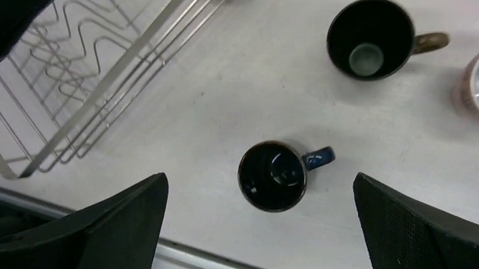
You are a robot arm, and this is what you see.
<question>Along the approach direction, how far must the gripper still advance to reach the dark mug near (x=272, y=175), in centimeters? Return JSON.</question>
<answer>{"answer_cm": 10.7}</answer>
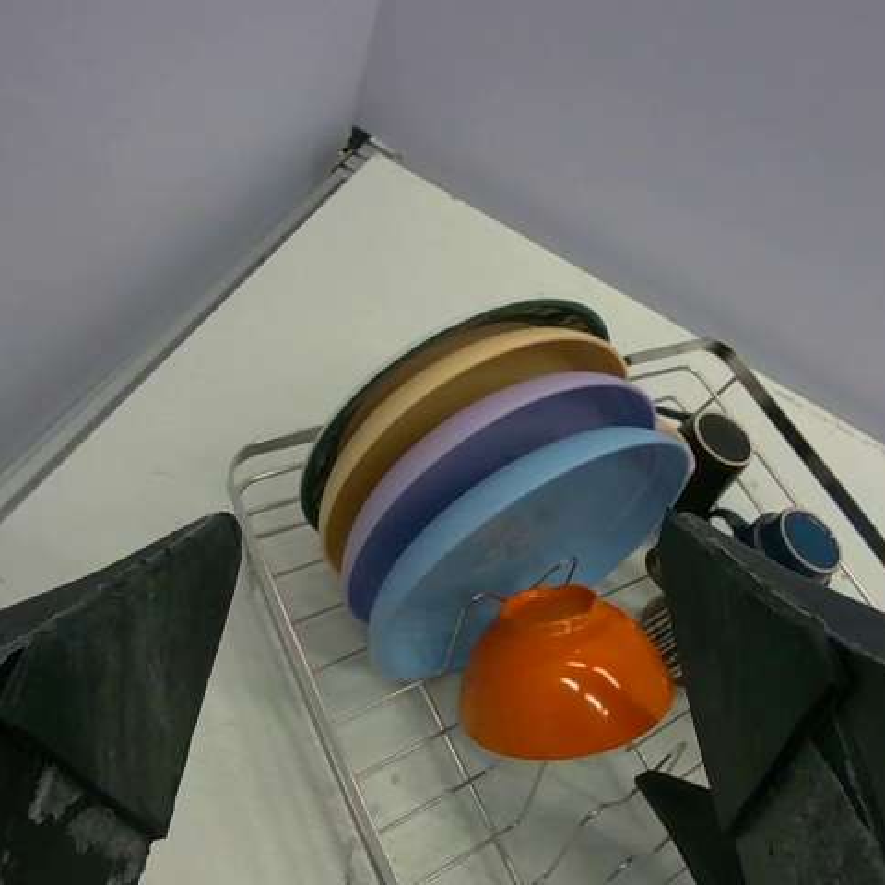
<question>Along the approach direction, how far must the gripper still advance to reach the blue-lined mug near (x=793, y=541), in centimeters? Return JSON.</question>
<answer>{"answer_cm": 18.8}</answer>
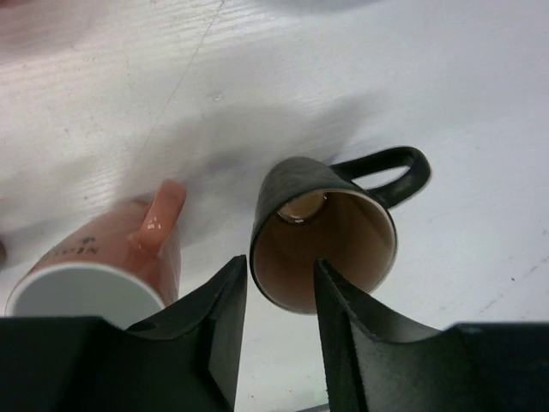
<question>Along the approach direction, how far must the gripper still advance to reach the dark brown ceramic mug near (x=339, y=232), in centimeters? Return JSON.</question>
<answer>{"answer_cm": 3.3}</answer>
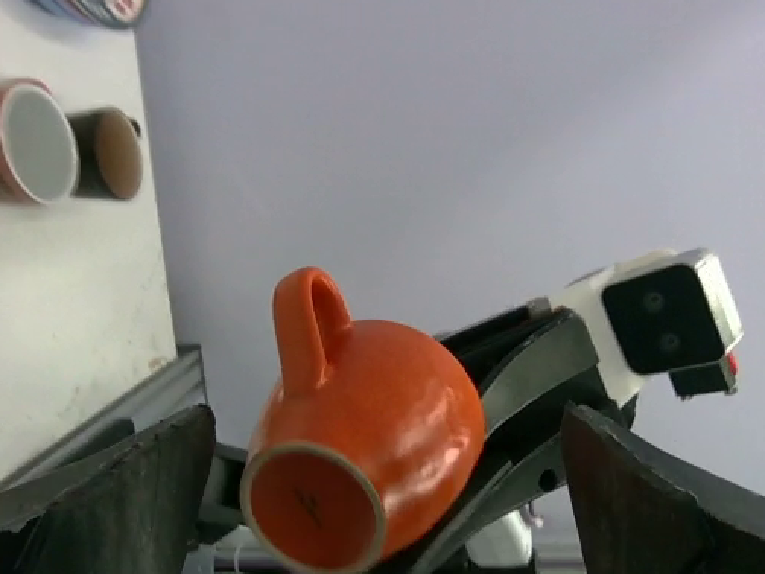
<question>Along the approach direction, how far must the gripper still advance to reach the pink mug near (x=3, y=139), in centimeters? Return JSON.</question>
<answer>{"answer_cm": 21.6}</answer>
